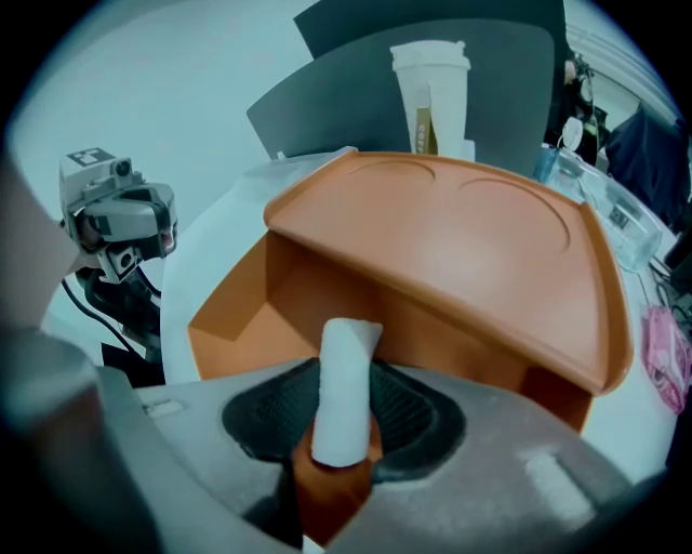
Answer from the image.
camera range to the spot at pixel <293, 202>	140mm
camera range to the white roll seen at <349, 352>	97mm
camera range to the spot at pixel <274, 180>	313mm
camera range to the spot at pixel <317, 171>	149mm
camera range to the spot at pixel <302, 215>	123mm
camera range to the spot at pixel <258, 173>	412mm
